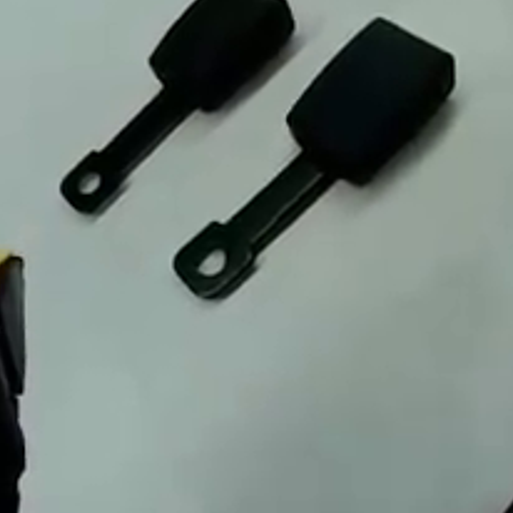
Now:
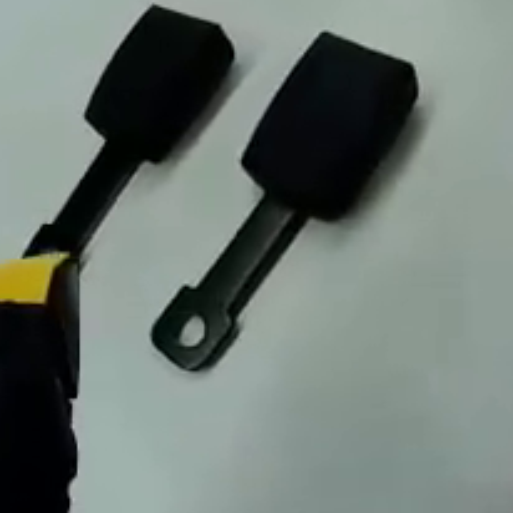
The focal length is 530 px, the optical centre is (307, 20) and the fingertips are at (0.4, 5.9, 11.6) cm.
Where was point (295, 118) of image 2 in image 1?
[340, 89]
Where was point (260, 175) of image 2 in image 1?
[301, 134]
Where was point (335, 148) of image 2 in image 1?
[372, 120]
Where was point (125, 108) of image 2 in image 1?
[187, 59]
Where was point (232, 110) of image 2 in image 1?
[285, 75]
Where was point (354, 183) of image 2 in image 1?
[385, 153]
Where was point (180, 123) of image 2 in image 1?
[236, 79]
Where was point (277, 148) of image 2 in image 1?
[320, 112]
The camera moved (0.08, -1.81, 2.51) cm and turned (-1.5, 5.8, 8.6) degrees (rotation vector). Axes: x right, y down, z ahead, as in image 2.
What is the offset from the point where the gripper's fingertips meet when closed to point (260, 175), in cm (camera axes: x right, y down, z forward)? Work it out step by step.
Same point in image 1: (301, 134)
Lens distortion: too large to triangulate
Depth by eye ~ 21.3 cm
Right of the camera ~ -2.0 cm
Down from the camera ~ 6.4 cm
From the fingertips = (right, down, depth) - fingertips = (-2.0, 6.4, 21.3) - (0.4, 5.9, 11.6) = (-2.4, 0.5, 9.7) cm
Would the fingertips close on that exact spot? no
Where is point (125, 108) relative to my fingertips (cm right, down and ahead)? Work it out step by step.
Same point in image 1: (187, 59)
Lens distortion: too large to triangulate
Depth by eye ~ 24.1 cm
Right of the camera ~ -8.7 cm
Down from the camera ~ 4.2 cm
From the fingertips = (right, down, depth) - fingertips = (-8.7, 4.2, 24.1) - (0.4, 5.9, 11.6) = (-9.1, -1.7, 12.5) cm
Would the fingertips close on that exact spot? no
